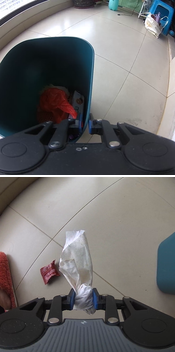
Let me know how far beyond the surface at 93,342 the crumpled white tissue at 79,263 sits along the viewing direction. Use inches. Format: JSON
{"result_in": 3.3}
How much farther away does the surface at 112,246 sit than the surface at 88,298 in inches? Format: JSON
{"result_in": 6.6}
How much more remote from the camera is the surface at 40,191 than the surface at 87,215 in inches? Format: JSON
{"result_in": 2.1}
What's the z-distance of the surface at 64,195 from the camera in inches? Format: JSON
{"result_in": 13.3}
